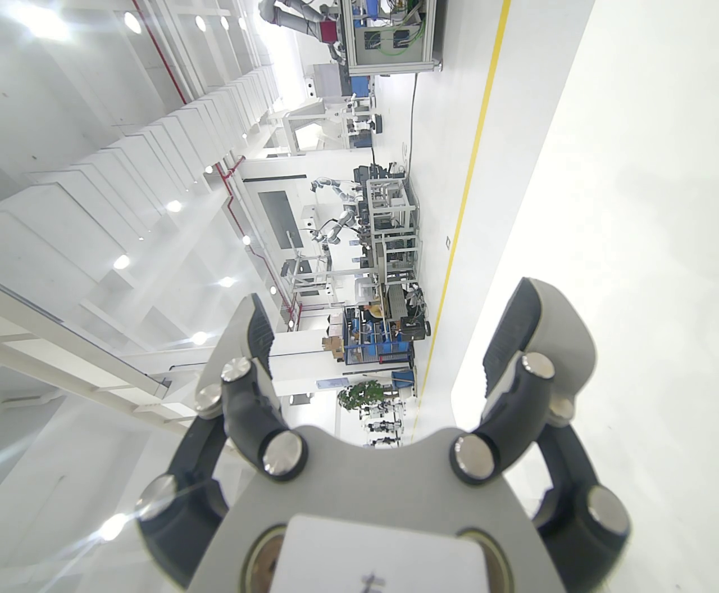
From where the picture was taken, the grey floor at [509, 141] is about 5 feet away.
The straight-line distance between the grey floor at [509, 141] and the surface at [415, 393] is 18 feet.
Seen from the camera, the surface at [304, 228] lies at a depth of 24 feet.
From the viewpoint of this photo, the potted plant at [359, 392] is 20 feet away.
